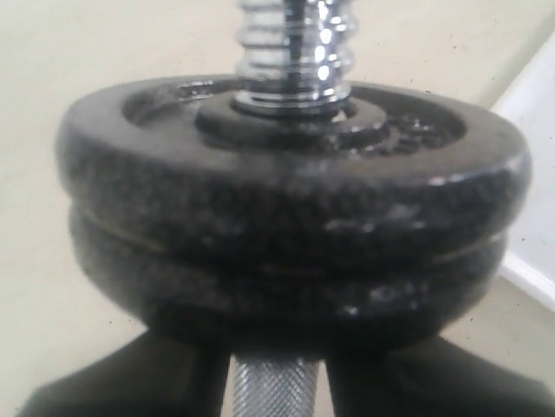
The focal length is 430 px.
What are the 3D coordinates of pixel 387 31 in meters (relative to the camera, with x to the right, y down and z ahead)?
(0.099, -0.140, 0.382)

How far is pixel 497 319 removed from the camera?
26.7cm

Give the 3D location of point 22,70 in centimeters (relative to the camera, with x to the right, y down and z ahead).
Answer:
(-25.5, -11.9, 43.4)

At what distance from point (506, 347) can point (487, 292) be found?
0.03 m

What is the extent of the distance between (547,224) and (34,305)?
1.191 ft

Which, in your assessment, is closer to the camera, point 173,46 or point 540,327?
point 540,327

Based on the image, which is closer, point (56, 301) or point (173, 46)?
point (56, 301)

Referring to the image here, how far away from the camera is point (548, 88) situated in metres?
0.33

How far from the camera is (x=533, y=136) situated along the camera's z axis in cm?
31.7

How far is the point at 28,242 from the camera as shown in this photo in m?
0.34

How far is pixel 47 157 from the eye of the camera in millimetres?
377

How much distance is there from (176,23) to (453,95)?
10.67 inches

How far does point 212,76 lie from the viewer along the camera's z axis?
0.39m

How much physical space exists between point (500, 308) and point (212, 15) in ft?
1.17

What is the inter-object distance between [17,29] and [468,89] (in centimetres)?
45.9

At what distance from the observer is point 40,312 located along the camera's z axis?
0.31 m

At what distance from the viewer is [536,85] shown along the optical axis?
33.6 cm

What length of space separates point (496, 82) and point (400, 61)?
77 millimetres

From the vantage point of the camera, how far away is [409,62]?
36.2 centimetres

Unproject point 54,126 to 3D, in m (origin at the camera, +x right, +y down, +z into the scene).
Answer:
(-0.202, -0.057, 0.393)

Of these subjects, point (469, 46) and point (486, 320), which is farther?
point (469, 46)
